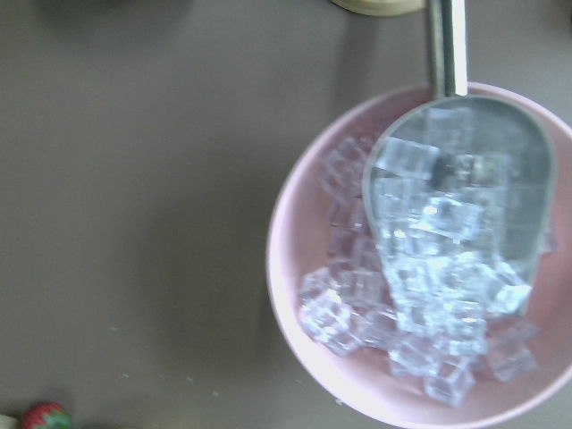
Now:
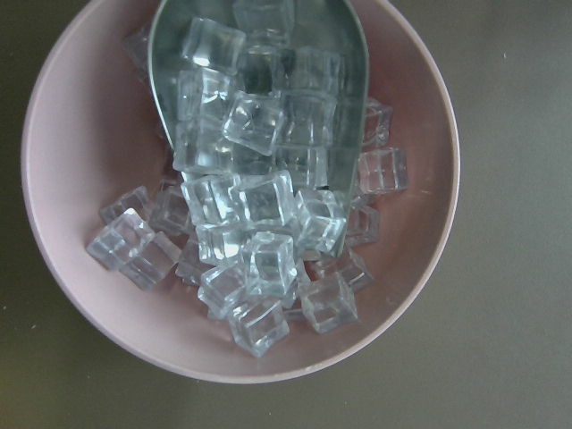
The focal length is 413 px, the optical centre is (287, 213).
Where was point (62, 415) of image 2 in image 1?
out of view
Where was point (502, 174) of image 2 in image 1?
out of view
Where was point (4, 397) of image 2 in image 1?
out of view
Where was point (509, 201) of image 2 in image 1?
out of view
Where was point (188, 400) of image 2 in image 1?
out of view
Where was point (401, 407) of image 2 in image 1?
out of view
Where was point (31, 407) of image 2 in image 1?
out of view
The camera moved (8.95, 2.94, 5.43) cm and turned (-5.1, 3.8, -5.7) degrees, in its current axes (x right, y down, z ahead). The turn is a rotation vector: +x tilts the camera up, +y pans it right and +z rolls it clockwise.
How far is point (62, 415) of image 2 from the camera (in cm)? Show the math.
In image 1: out of view, so can't triangulate
Depth ~ 29.7 cm
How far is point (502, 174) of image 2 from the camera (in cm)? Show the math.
In image 1: out of view, so can't triangulate
Depth ~ 28.8 cm
